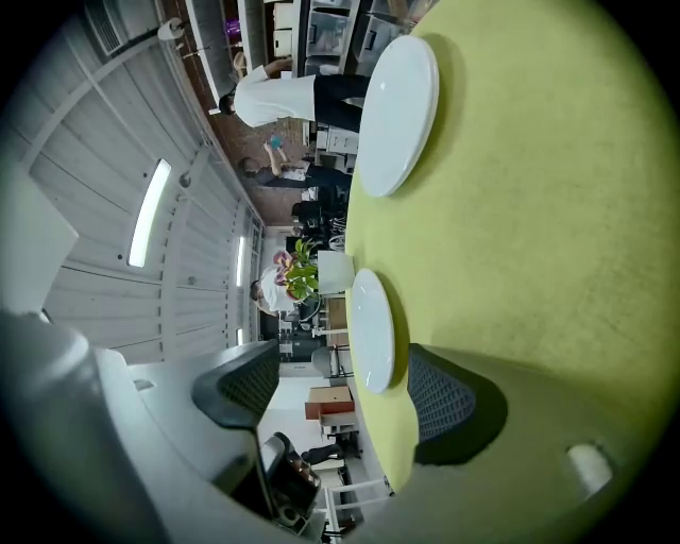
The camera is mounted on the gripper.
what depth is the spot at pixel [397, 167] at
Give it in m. 0.105
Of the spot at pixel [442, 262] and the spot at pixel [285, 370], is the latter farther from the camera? yes
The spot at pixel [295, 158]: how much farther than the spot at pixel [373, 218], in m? 2.398
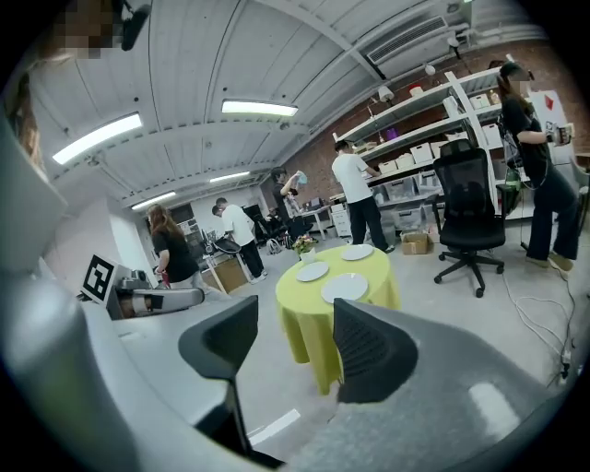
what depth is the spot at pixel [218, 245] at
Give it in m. 1.939
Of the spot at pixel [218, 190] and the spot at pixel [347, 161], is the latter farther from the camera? no
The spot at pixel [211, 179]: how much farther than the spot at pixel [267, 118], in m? 0.983
